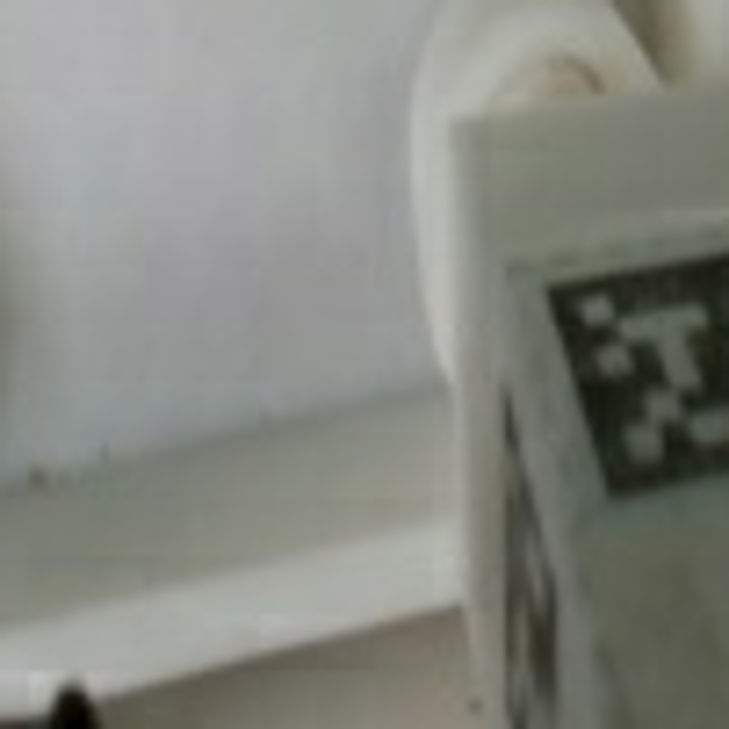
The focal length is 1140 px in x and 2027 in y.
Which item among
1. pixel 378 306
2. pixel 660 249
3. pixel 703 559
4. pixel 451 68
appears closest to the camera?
pixel 703 559

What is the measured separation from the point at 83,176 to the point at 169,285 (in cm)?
1.4

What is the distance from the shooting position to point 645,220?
105 millimetres

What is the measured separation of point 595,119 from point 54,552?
8.2cm

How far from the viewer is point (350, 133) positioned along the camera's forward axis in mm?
162

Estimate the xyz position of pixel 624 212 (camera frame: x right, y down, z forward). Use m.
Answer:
(0.025, -0.008, 0.106)

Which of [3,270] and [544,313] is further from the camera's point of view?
[3,270]

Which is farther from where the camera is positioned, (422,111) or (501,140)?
(422,111)

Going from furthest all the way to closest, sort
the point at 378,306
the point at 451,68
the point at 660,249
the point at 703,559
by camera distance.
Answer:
the point at 378,306 → the point at 451,68 → the point at 660,249 → the point at 703,559

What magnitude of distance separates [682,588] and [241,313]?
0.097 m

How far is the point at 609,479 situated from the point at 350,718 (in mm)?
78

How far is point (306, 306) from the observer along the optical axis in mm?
167

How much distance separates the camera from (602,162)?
112 millimetres

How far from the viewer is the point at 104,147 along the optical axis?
6.38 inches

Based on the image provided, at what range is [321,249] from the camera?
16.5 cm

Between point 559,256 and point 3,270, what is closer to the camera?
point 559,256

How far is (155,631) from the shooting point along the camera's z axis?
14.8 cm

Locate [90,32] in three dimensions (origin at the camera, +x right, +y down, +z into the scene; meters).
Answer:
(-0.037, -0.026, 0.159)

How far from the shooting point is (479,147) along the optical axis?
0.117 meters

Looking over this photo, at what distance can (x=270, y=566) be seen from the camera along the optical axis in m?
0.148

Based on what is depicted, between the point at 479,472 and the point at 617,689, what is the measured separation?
38 mm

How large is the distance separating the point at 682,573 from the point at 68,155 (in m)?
0.106

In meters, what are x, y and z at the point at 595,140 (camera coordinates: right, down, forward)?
(0.024, -0.013, 0.115)
